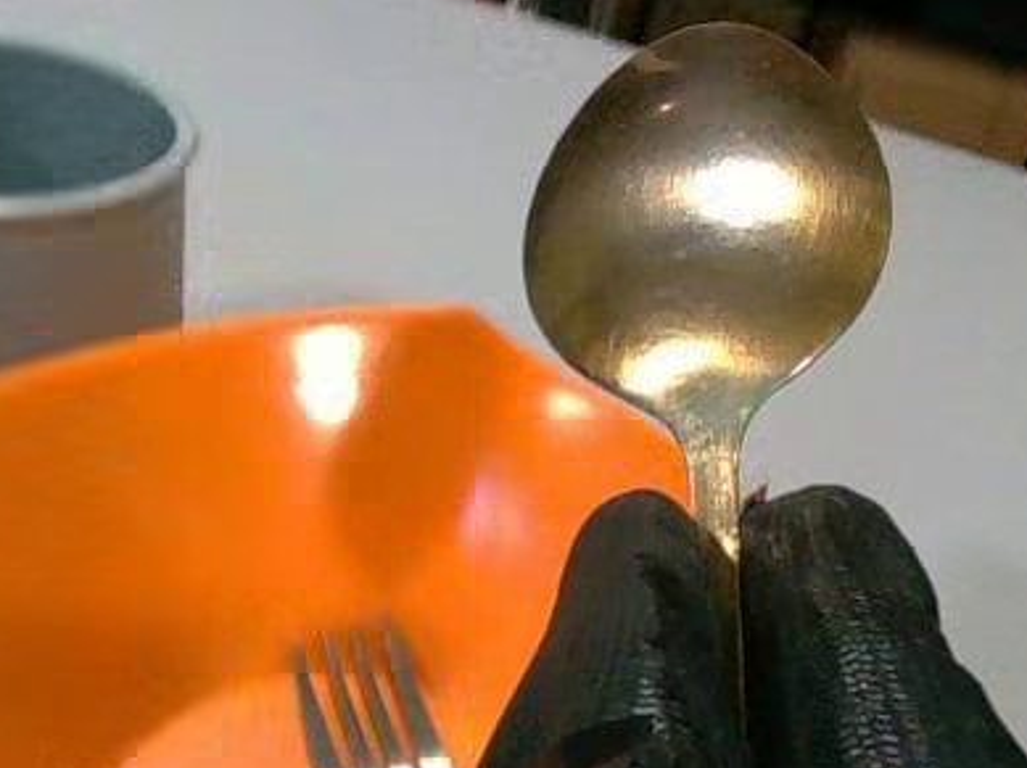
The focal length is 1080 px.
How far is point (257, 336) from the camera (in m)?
0.212
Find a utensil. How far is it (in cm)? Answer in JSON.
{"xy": [711, 204], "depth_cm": 12.0}
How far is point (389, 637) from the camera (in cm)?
22.5
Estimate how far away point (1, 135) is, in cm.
24.6
